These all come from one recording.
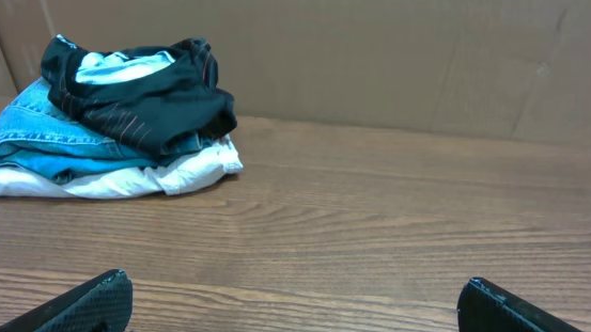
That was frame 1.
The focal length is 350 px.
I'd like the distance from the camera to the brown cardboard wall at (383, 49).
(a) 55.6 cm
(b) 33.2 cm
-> (a)
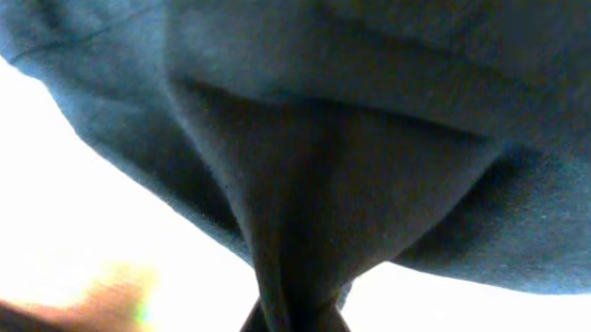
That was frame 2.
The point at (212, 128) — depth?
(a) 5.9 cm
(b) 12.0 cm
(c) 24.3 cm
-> (b)
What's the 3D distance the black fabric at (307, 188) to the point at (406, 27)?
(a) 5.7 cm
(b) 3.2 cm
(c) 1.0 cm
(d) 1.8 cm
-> (a)
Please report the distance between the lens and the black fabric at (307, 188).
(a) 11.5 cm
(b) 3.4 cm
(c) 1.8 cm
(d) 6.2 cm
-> (a)
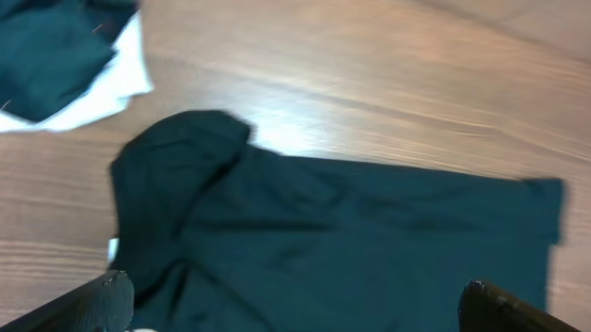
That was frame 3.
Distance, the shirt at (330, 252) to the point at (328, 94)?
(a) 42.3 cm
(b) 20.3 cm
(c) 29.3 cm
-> (b)
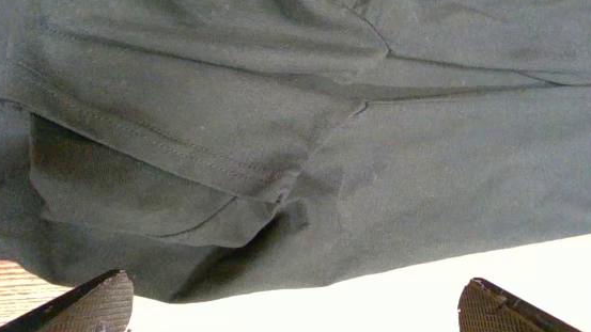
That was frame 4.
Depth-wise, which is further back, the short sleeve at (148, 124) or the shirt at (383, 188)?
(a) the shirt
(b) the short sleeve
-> (a)
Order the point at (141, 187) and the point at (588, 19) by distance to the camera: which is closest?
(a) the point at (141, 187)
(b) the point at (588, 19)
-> (a)
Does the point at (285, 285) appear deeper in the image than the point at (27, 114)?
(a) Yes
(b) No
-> (a)
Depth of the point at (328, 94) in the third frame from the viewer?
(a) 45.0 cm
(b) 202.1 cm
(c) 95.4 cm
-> (a)
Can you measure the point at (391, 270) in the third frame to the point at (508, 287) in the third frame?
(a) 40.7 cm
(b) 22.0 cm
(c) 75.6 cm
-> (b)
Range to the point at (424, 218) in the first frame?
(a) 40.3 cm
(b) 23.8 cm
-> (a)
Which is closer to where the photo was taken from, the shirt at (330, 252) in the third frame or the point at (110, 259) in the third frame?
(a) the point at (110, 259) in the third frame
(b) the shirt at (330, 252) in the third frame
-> (a)
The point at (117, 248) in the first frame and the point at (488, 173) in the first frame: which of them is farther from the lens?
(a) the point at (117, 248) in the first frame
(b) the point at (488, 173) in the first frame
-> (b)
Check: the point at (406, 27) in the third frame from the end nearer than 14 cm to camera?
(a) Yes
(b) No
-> (a)
